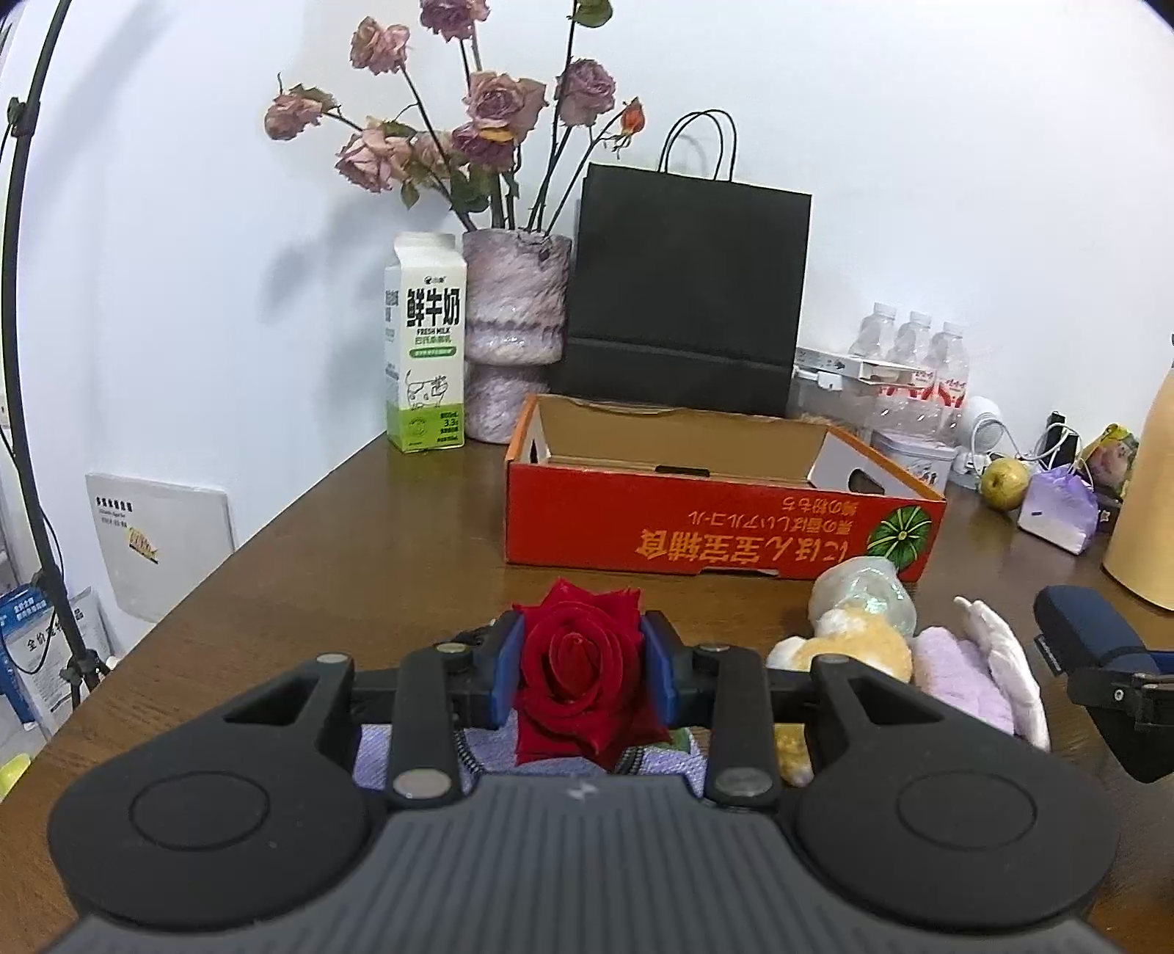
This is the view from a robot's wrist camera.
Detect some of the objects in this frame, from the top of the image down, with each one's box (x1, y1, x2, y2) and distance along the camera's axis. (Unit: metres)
dried pink rose: [351, 16, 409, 74]; 0.387 m
dried pink rose: [555, 59, 616, 126]; 0.412 m
dried pink rose: [463, 71, 547, 142]; 0.396 m
dried pink rose: [264, 87, 326, 140]; 0.409 m
dried pink rose: [452, 123, 514, 171]; 0.427 m
dried pink rose: [335, 124, 412, 193]; 0.403 m
dried pink rose: [412, 131, 462, 178]; 0.499 m
black paper bag: [552, 165, 811, 416]; 0.554 m
marbled vase: [463, 229, 572, 443]; 0.540 m
milk carton: [385, 233, 466, 452]; 0.505 m
plastic water bottle: [850, 302, 897, 359]; 0.642 m
plastic water bottle: [886, 311, 934, 397]; 0.636 m
plastic water bottle: [922, 322, 970, 409]; 0.625 m
red cardboard box: [506, 395, 946, 581]; 0.336 m
yellow plush toy: [767, 607, 912, 786]; 0.213 m
purple cloth: [911, 627, 1014, 735]; 0.198 m

